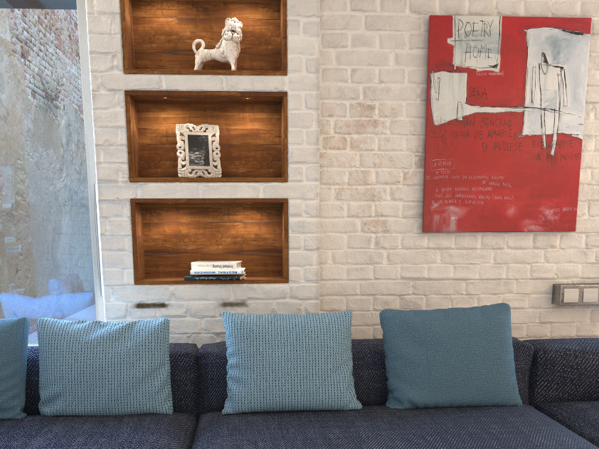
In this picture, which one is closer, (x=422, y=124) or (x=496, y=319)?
(x=496, y=319)

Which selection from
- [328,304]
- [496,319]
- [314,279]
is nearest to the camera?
[496,319]

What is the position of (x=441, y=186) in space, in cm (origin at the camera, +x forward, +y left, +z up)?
(299, -66, 17)

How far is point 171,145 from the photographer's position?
2.93m

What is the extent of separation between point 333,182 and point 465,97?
71 centimetres

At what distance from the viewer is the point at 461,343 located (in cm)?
241

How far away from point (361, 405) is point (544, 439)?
27.1 inches

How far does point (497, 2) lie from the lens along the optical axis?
3.05 m

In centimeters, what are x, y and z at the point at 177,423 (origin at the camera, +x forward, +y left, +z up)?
(226, 46, -74)

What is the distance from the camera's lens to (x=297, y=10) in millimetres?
2807

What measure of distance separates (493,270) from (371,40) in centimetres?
121

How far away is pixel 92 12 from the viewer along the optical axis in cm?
274

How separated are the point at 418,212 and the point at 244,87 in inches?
38.5

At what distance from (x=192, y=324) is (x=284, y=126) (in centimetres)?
95

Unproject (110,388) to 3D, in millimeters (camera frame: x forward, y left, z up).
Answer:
(2293, 723, -617)

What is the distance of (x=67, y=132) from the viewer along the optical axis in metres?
2.99

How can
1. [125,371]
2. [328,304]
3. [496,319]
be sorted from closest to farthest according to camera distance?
1. [125,371]
2. [496,319]
3. [328,304]

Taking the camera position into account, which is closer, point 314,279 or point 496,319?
point 496,319

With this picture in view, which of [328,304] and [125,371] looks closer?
[125,371]

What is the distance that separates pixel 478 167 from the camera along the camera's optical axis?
9.87 ft

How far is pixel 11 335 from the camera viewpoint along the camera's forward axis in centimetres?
236

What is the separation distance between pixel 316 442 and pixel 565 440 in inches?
32.6

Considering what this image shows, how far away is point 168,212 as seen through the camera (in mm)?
2923
